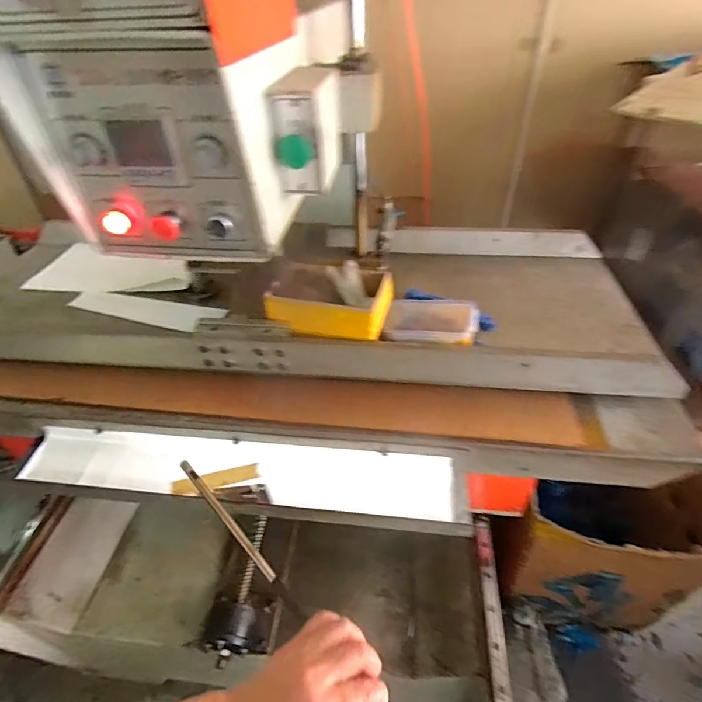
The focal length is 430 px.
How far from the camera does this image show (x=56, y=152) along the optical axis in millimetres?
500

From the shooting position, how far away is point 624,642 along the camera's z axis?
4.172 feet

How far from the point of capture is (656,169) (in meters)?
1.68

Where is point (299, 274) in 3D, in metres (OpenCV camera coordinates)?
(-0.098, -0.148, 0.824)

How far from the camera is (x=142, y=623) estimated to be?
0.95 m

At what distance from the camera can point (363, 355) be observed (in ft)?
2.67

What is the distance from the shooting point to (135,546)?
105.8 cm

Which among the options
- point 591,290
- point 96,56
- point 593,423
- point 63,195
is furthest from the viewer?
point 591,290

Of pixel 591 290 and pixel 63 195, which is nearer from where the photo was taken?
pixel 63 195

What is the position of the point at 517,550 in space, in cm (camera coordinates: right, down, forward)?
(41.7, 50.1, 107.6)

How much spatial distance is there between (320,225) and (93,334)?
63.2 cm

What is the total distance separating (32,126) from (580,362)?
83.6cm

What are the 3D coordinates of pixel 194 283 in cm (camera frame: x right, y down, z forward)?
(-39.0, -16.8, 106.9)

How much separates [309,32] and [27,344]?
2.967 feet

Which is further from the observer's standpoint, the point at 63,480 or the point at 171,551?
the point at 171,551

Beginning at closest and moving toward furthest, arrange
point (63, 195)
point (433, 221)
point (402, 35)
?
point (63, 195) → point (402, 35) → point (433, 221)

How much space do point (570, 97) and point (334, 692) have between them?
2.15 m

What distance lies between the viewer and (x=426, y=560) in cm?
100.0

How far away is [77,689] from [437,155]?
2.27 meters

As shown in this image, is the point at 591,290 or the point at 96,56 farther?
the point at 591,290

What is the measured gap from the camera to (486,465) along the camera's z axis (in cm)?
74.4

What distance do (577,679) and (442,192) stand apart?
1848mm

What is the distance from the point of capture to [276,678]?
1.121 ft
